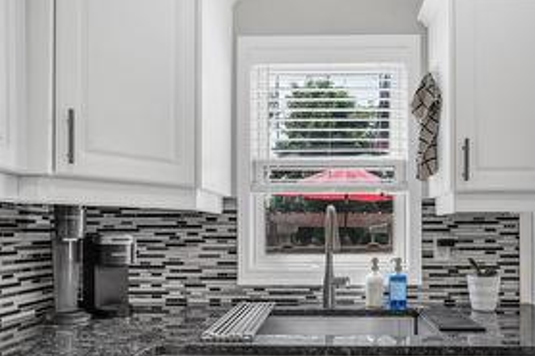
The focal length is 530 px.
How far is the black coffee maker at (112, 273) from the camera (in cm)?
209.8
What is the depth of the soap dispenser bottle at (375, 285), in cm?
227.1
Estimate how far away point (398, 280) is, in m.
2.232
